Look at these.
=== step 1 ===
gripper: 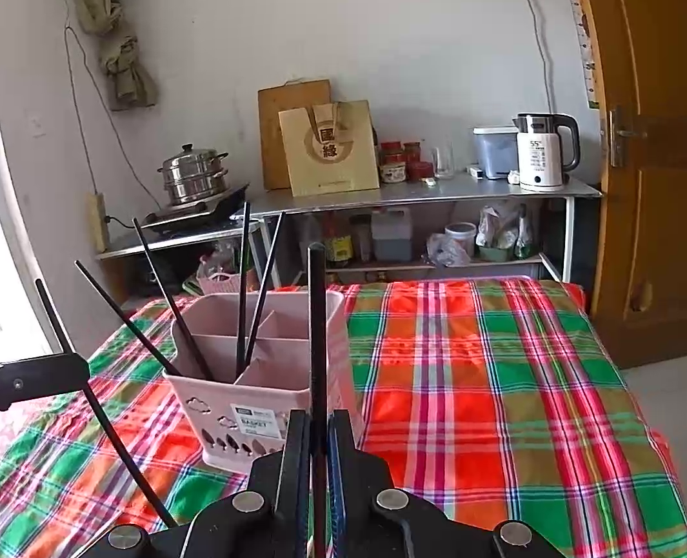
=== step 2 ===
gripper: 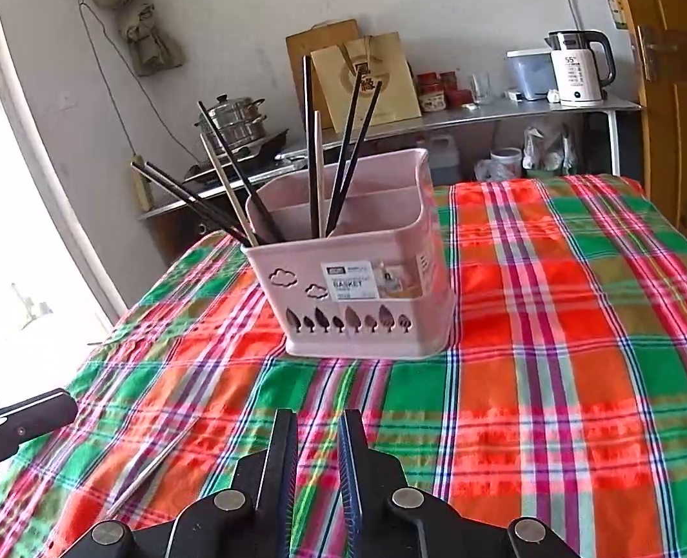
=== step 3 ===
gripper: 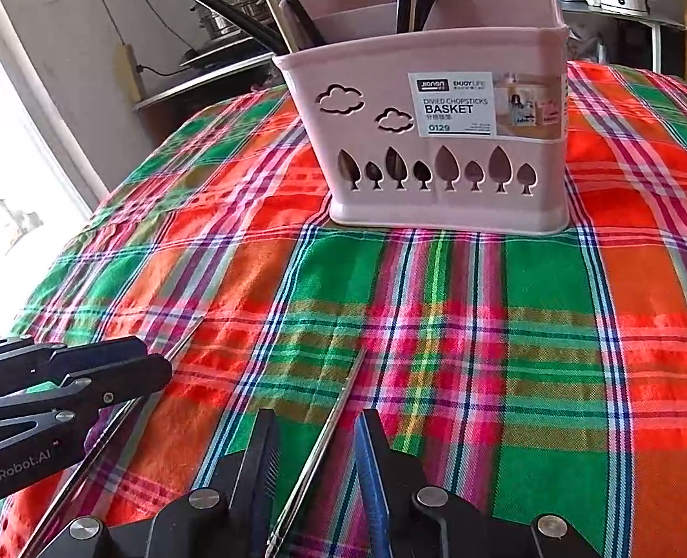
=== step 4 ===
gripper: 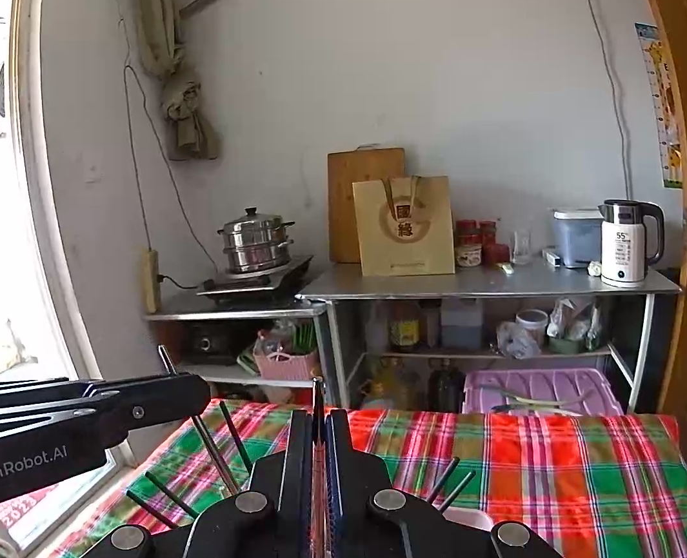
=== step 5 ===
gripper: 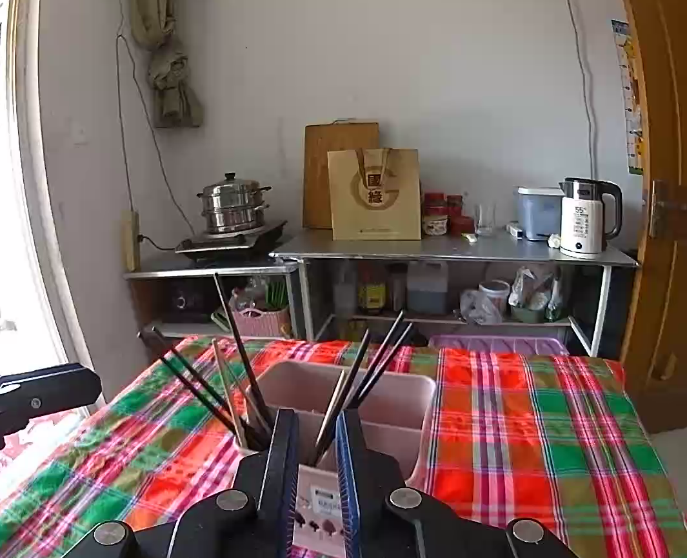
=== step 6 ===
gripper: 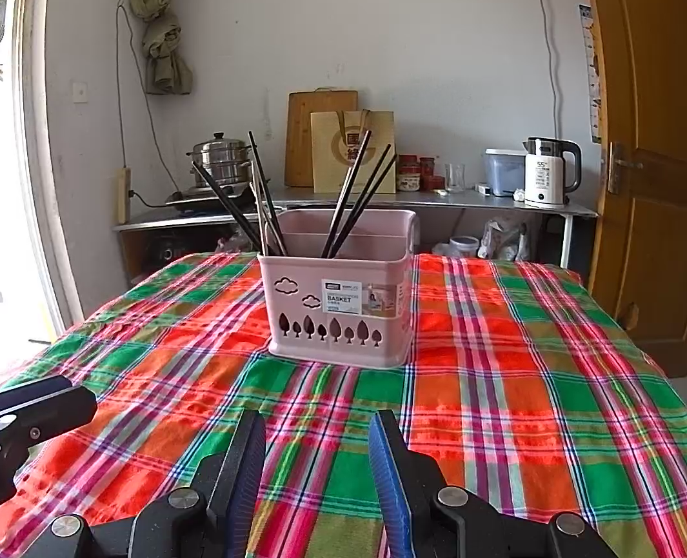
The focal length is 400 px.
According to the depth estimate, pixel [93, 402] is 0.152 metres from the camera.
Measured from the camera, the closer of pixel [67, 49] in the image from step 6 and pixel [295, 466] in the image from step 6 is pixel [295, 466] in the image from step 6.
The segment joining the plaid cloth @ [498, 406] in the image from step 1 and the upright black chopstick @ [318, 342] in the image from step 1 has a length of 0.316 metres.
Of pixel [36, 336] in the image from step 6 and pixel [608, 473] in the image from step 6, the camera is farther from pixel [36, 336] in the image from step 6.
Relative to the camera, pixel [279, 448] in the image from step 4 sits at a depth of 0.521 metres.
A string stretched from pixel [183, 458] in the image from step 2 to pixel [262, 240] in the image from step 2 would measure 0.191 metres.
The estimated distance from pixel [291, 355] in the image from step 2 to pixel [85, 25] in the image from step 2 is 1.697 metres.
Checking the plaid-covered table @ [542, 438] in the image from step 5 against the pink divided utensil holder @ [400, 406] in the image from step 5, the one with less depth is the pink divided utensil holder.
